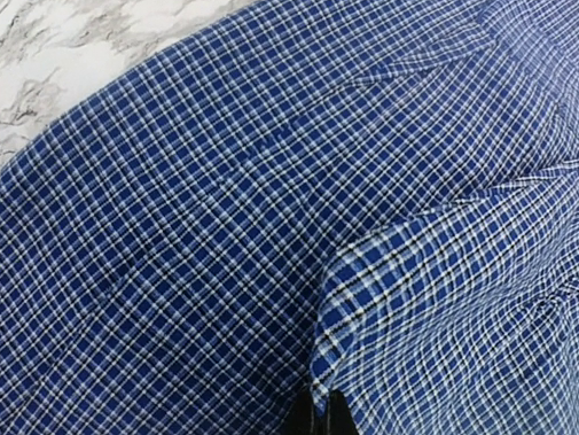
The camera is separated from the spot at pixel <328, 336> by 11.2 cm.
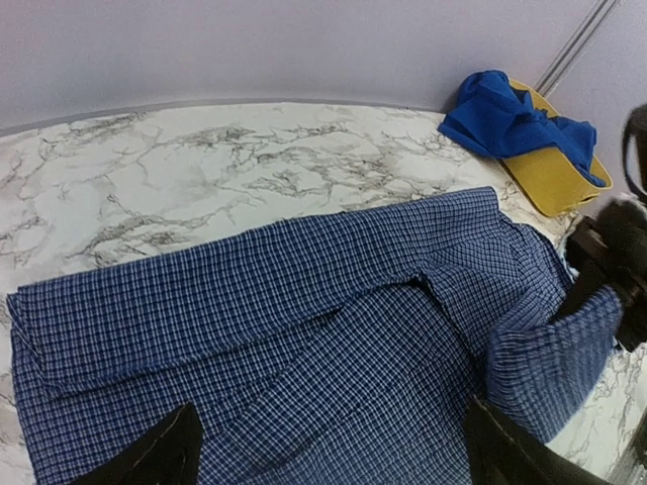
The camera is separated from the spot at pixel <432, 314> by 32.3 cm.
